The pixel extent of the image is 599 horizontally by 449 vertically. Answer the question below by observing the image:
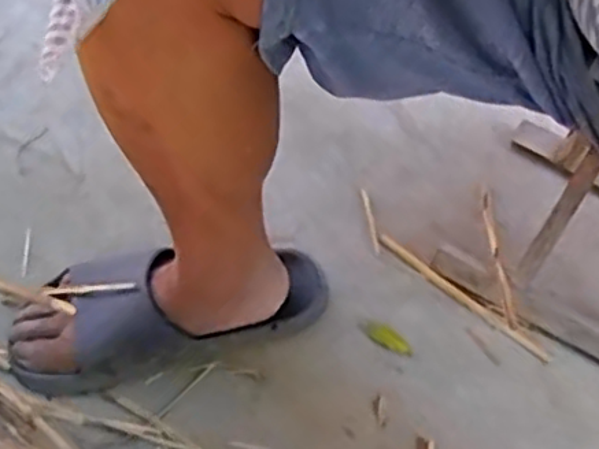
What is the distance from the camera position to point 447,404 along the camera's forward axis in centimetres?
67.8

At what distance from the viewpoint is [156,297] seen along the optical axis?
62.4cm

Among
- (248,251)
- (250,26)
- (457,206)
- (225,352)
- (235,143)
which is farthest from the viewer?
(457,206)

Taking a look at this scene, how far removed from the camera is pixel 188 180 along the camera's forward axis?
0.487 meters

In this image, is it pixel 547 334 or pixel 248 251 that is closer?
pixel 248 251

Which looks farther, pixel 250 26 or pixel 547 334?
pixel 547 334

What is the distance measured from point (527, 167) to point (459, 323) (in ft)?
0.710

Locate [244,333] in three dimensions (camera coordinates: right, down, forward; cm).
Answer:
(-4.8, 9.5, 67.5)

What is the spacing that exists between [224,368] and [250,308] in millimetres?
57

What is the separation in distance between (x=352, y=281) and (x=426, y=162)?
204 mm

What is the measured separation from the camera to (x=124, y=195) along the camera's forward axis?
2.482 ft

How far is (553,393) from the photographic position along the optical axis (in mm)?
702

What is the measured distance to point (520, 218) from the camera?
82.9 cm

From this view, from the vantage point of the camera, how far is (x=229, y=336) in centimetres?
67.0

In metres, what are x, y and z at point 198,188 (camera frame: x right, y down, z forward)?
(-0.065, -0.023, 0.493)

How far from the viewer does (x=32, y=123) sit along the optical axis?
0.798 meters

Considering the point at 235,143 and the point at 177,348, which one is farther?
the point at 177,348

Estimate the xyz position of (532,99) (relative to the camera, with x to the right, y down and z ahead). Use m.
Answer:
(0.138, -0.075, 0.470)

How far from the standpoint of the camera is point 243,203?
0.532 m

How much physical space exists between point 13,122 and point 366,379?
17.56 inches

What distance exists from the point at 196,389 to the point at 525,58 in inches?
15.24

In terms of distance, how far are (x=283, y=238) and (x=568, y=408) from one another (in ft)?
0.977

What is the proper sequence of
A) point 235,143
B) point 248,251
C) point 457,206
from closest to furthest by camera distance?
point 235,143
point 248,251
point 457,206
